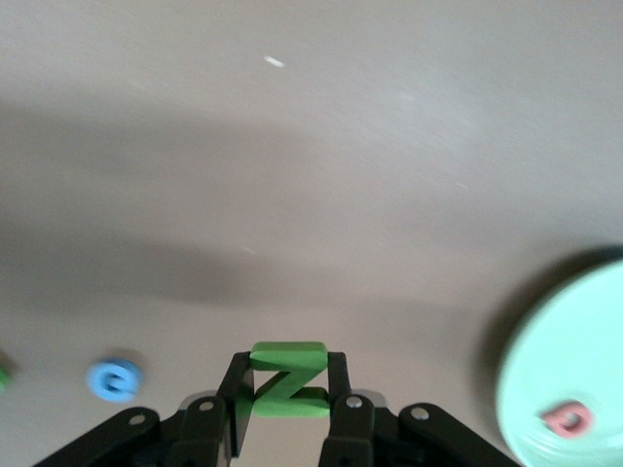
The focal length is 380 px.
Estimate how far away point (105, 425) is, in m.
0.106
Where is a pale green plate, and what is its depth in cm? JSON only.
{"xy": [585, 341], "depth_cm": 28.6}
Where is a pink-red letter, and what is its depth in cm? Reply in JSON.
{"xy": [568, 417], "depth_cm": 30.2}
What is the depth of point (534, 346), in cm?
28.4
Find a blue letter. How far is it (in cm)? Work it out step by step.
Position in the image: (114, 378)
Edges: (87, 380), (141, 380)
Size in the image = 141 - 87 = 54 px
Physical size ≈ 3.7 cm
Depth = focal length × physical size / size in the image = 380 × 3.7 / 54 = 26.0 cm
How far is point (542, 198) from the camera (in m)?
0.255
